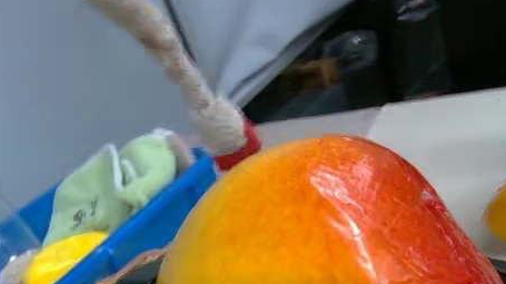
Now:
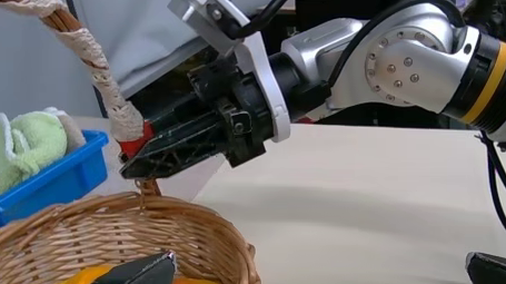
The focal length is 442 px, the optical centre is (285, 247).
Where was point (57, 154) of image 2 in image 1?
[165, 179]
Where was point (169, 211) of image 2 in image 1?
hidden
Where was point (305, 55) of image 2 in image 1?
out of view
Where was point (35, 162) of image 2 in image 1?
[142, 192]
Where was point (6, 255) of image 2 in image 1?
out of view
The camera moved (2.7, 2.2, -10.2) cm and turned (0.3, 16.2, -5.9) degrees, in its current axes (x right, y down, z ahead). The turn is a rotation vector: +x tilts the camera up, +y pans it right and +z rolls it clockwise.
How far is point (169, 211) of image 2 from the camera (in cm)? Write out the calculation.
In image 1: hidden, so can't triangulate
Estimated depth ≈ 32.3 cm
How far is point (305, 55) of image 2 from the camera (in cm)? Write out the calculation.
In image 1: out of view, so can't triangulate
Estimated depth ≈ 29.2 cm
